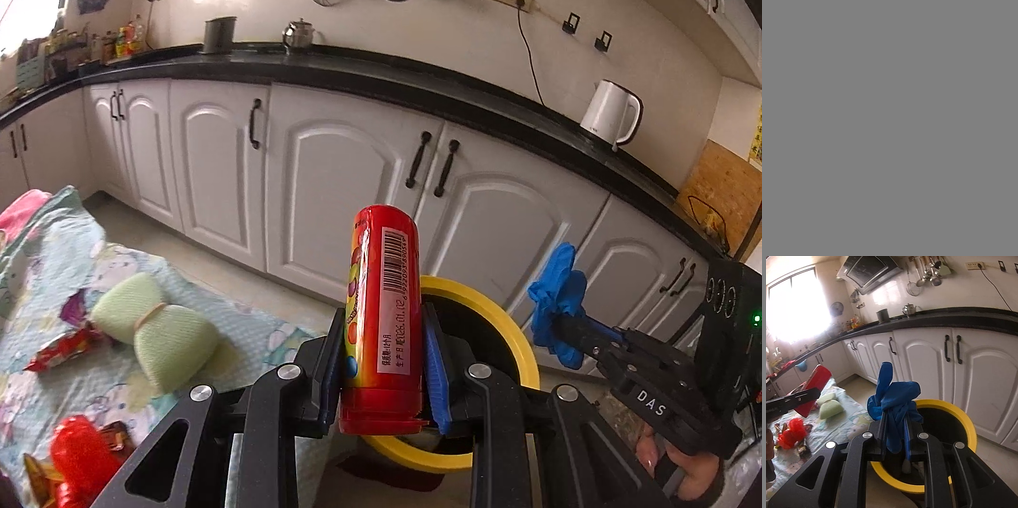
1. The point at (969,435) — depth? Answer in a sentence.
From where the picture was taken, the point at (969,435) is about 8.7 inches away.
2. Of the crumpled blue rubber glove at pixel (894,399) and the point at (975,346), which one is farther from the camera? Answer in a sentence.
Depth comparison of the point at (975,346) and the crumpled blue rubber glove at pixel (894,399): the farther is the point at (975,346).
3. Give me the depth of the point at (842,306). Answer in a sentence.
The camera sees the point at (842,306) at a depth of 73.0 inches.
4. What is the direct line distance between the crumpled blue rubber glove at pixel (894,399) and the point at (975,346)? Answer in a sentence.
The real-world distance between the crumpled blue rubber glove at pixel (894,399) and the point at (975,346) is approximately 17.2 inches.
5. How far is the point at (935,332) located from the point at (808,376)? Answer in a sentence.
The point at (808,376) lies at a distance from the point at (935,332) of about 66.9 inches.
